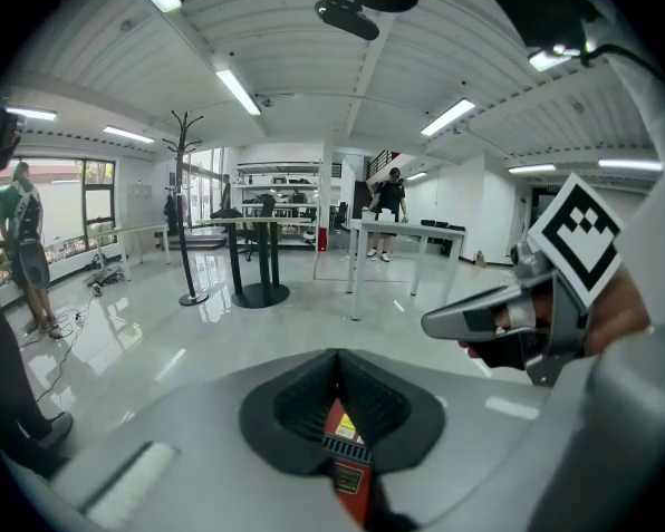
3D distance between the spot at pixel 316,277 and the spot at pixel 391,356 (meters) ... 1.39
dist the spot at pixel 410,276 to the spot at pixel 254,300 (meters) ... 2.05
depth at the spot at pixel 445,186 (meters) ... 4.19
the spot at pixel 325,334 depth from viewpoint (meters) ... 1.07
more distant of the spot at pixel 391,356 / the spot at pixel 256,277 ... spot at pixel 256,277
the spot at pixel 316,277 depth value (meters) ... 2.10
the spot at pixel 254,300 camera distance (meters) ... 1.43
camera range to the spot at pixel 410,276 (meters) ... 2.33
